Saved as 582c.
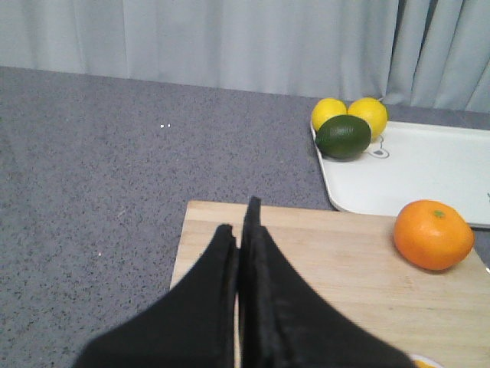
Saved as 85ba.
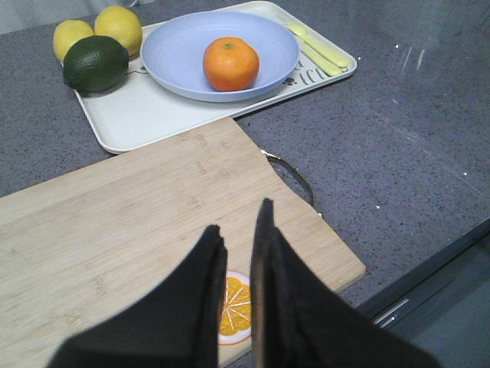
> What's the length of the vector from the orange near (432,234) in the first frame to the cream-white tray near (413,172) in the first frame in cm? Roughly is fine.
21 cm
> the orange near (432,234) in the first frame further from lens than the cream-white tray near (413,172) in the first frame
No
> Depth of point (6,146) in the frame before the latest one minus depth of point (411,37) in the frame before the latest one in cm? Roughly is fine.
-17 cm
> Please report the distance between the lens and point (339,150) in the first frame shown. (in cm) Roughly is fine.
56 cm
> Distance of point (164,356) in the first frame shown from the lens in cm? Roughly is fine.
5 cm
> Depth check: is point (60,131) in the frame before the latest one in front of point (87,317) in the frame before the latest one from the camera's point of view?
No
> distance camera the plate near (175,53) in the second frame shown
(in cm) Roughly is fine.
58 cm
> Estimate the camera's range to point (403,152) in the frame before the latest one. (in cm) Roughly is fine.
62 cm
